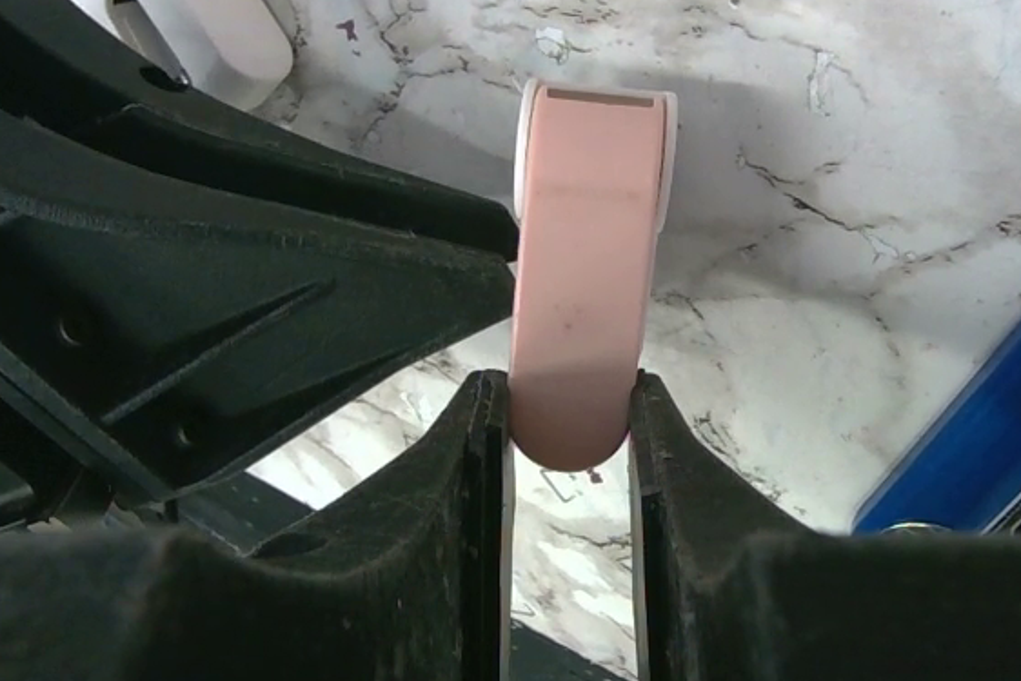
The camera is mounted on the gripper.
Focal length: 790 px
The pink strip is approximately 2.2 cm in width.
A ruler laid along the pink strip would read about 6.4 cm.
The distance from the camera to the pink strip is 12.7 cm.
